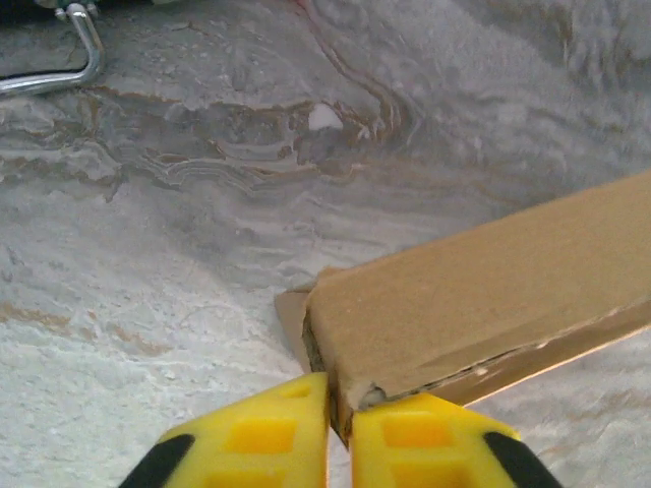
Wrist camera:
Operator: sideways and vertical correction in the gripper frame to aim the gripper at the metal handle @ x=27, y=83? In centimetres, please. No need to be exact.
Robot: 17 cm left and 6 cm up.
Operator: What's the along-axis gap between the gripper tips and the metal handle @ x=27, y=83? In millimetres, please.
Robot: 160 mm.
